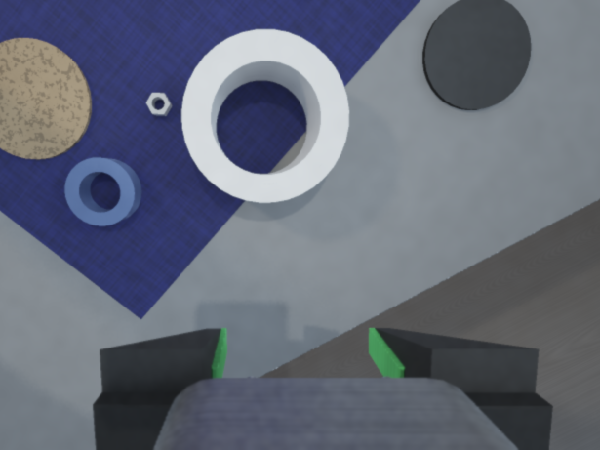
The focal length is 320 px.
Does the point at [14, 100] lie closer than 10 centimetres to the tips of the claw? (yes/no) No
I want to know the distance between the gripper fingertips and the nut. 21.4 centimetres
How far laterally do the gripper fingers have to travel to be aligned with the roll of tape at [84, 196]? 15.6 centimetres left
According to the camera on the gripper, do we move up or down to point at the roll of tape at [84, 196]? Up
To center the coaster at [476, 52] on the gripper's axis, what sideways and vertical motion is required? 16.1 centimetres right / 16.9 centimetres up
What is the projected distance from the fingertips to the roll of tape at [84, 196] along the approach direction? 13.2 centimetres
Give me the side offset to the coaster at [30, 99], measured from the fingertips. 19.7 centimetres left
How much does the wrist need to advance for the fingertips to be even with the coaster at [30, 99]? 13.5 centimetres
